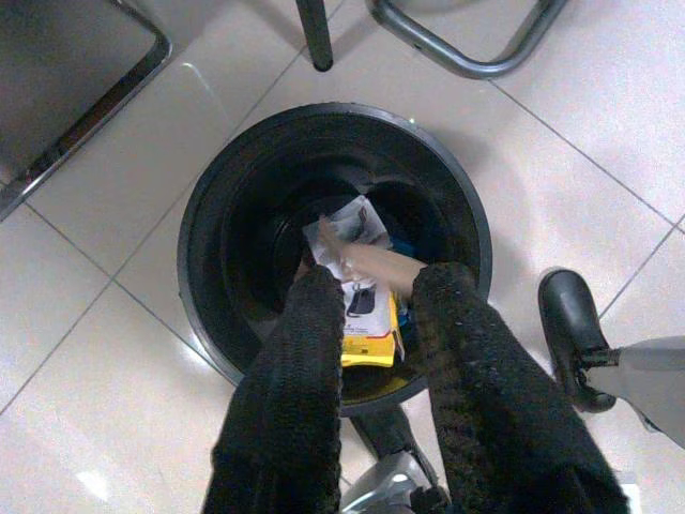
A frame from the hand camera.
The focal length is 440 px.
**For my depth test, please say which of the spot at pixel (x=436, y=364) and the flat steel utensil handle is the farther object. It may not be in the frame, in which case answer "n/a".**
n/a

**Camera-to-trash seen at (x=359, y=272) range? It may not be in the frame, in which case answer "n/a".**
50.3 centimetres or so.

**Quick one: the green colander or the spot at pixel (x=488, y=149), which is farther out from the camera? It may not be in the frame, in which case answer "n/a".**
n/a

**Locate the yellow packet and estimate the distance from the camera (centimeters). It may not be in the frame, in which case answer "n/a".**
(x=369, y=341), 47.6 centimetres

